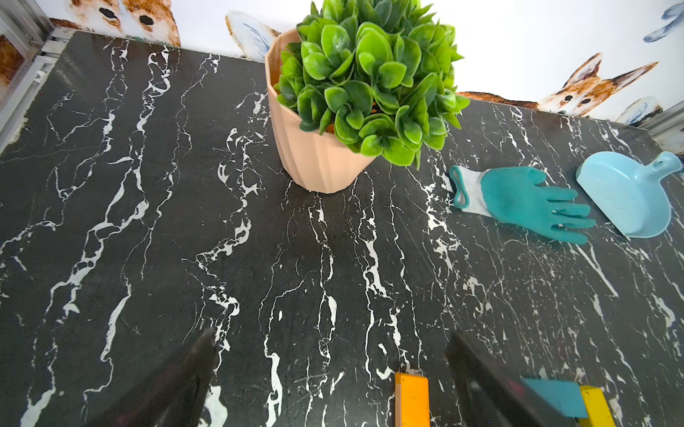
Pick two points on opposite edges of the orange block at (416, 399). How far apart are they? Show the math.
Real span ≈ 3.2 cm
Edges: (395, 399), (429, 399)
Span in pixels = 429 − 395 = 34 px
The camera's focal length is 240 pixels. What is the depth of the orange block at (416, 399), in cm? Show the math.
Depth = focal length × real span ÷ span in pixels = 240 × 3.2 ÷ 34 = 22.6 cm
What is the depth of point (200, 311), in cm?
22.5
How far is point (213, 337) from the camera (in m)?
0.219
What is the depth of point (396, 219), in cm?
31.1
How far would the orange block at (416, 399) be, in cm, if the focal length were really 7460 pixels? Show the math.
Depth = focal length × real span ÷ span in pixels = 7460 × 3.2 ÷ 34 = 702.1 cm
